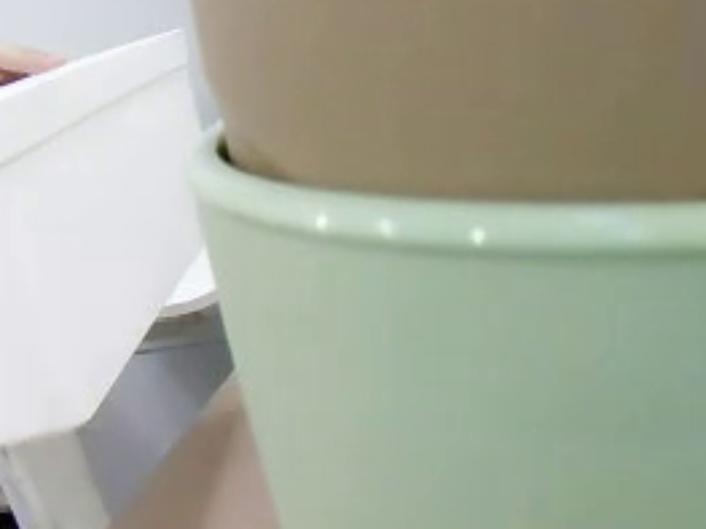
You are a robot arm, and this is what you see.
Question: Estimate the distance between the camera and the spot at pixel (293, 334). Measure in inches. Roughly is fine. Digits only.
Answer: 3

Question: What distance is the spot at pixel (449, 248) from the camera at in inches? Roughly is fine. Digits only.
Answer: 2

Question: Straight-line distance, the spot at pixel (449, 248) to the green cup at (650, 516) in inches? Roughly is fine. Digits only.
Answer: 1

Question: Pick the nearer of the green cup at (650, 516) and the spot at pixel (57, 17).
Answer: green cup at (650, 516)

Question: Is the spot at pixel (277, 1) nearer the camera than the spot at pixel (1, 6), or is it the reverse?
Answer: spot at pixel (277, 1)

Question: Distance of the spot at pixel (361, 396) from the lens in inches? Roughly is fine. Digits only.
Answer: 3

